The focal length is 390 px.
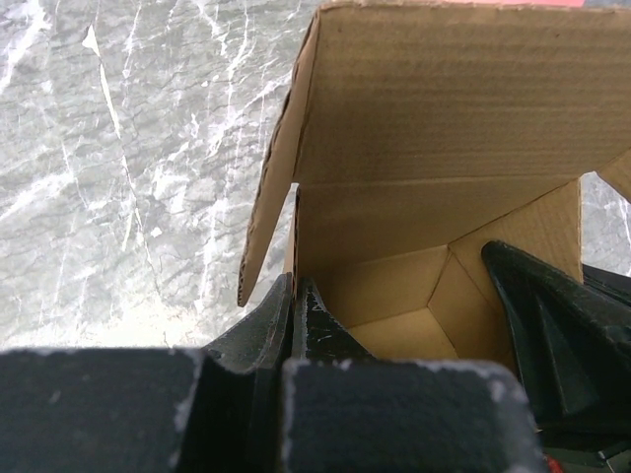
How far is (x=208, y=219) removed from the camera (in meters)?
0.263

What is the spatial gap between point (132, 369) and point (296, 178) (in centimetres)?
8.8

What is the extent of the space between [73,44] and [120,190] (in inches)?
4.95

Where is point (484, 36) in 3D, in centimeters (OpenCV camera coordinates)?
(3.7, -4.4, 8.3)

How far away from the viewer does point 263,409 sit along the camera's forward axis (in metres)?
0.054

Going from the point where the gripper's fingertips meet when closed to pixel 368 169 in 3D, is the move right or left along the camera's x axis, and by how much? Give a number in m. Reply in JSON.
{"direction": "right", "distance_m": 0.022}

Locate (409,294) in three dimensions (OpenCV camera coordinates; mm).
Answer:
(59, 34, 238)

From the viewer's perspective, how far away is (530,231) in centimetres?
16.0

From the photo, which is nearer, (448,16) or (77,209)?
(448,16)

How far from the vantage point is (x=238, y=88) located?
0.297 meters

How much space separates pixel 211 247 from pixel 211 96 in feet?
0.392

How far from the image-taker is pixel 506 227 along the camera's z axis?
17.3 cm

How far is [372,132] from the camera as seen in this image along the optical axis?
0.333ft

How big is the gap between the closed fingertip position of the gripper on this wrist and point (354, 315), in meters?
0.101

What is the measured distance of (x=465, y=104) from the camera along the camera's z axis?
9.7cm

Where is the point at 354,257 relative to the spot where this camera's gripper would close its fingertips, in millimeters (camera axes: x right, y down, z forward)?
(26, -8, 48)

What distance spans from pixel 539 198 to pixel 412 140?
77 millimetres

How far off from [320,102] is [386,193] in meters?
0.052

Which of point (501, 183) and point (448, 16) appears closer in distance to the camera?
point (448, 16)

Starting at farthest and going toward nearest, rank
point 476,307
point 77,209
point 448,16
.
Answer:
point 77,209
point 476,307
point 448,16

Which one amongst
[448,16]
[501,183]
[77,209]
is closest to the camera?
[448,16]

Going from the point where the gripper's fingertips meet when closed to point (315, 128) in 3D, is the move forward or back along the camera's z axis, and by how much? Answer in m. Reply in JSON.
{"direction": "back", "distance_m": 0.052}

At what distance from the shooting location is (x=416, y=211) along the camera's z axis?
15.3cm

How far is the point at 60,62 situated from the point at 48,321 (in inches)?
7.40

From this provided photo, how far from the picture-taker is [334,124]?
0.318 feet

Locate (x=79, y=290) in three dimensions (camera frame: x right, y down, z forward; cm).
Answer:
(-14.5, 3.2, 23.7)

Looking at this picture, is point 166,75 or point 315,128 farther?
point 166,75
